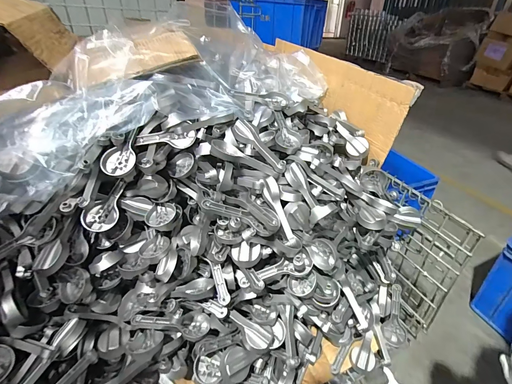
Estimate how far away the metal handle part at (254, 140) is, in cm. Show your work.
Edges: (234, 124), (285, 166)
Physical size ≈ 13.2 cm
Size in pixels = √((285 − 234)² + (166 − 124)²) = 66 px
Focal length ≈ 280 px
Depth = focal length × physical size / size in pixels = 280 × 13.2 / 66 = 56.0 cm
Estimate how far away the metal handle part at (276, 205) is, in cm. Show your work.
Edges: (266, 178), (289, 244)
Physical size ≈ 13.2 cm
Size in pixels = √((289 − 266)² + (244 − 178)²) = 70 px
Depth = focal length × physical size / size in pixels = 280 × 13.2 / 70 = 52.8 cm
